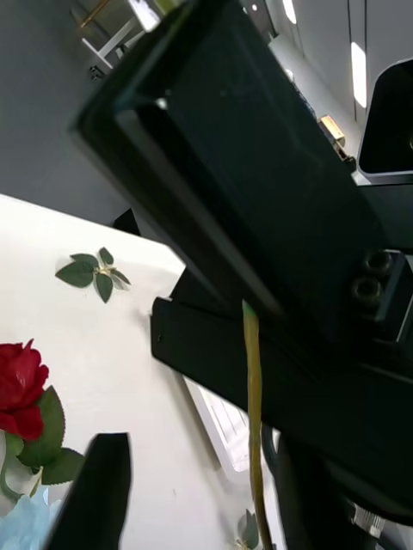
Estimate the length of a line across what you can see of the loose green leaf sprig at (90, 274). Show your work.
Physical span ≈ 9.3 cm
Opposite edges: (75, 254), (109, 298)
Apparent span = √((109 − 75)² + (298 − 254)²) = 56 px
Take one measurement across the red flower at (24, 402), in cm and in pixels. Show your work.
Physical span ≈ 8.1 cm
Opposite edges: (24, 345), (24, 439)
Apparent span = 439 − 345 = 94 px
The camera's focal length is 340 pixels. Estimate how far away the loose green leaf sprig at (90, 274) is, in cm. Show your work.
Distance = focal length × physical span / apparent span = 340 × 9.3 / 56 = 56.5 cm
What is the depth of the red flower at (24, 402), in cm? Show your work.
Distance = focal length × physical span / apparent span = 340 × 8.1 / 94 = 29.3 cm
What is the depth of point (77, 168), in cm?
243.6
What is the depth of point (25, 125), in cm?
217.7
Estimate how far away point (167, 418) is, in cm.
53.5
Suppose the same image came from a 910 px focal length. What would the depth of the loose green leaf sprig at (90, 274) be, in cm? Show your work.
Distance = focal length × physical span / apparent span = 910 × 9.3 / 56 = 151.1 cm
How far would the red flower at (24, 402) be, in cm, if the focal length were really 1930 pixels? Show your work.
Distance = focal length × physical span / apparent span = 1930 × 8.1 / 94 = 166.3 cm
